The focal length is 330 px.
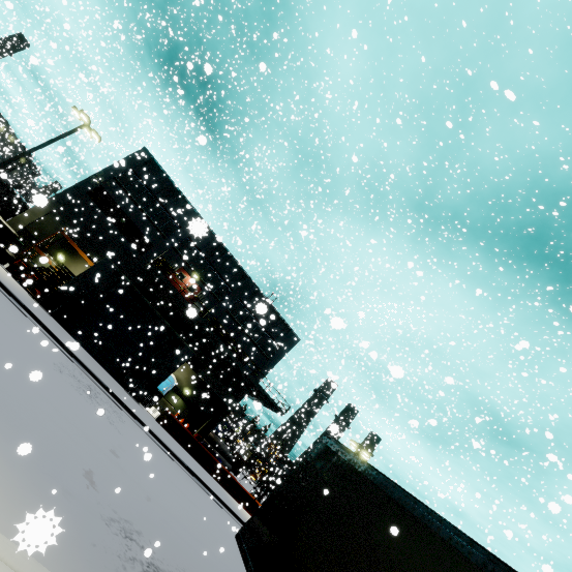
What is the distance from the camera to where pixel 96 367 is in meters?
19.9

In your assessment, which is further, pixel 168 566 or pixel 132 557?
pixel 168 566

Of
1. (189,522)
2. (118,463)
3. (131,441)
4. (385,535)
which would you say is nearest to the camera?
(385,535)

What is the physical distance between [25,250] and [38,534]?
1243 inches

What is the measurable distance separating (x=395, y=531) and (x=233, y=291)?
3081 cm

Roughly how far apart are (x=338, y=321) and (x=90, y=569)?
6.05 m

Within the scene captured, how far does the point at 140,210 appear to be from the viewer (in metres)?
31.9

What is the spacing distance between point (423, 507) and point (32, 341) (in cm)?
1560

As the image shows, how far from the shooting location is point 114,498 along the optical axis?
838cm

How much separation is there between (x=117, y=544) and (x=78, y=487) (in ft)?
5.06

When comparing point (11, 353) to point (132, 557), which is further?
point (11, 353)

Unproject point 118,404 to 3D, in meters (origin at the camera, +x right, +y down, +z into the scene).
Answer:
(-9.01, 6.44, 17.69)

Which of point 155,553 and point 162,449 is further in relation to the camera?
point 162,449

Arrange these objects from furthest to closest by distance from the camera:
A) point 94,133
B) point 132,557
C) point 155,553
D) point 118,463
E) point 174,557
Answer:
point 94,133, point 118,463, point 174,557, point 155,553, point 132,557

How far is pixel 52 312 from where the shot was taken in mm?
21220

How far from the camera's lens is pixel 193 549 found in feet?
33.0

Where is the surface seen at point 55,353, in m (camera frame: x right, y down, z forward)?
(-10.81, 3.19, 15.57)

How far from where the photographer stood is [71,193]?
2954cm

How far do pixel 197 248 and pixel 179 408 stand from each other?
15.5m

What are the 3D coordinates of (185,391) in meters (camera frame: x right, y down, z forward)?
(-9.52, 10.09, 31.18)

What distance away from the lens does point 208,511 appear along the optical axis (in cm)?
1570

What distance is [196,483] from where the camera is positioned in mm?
18591

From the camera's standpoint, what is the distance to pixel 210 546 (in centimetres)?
1165
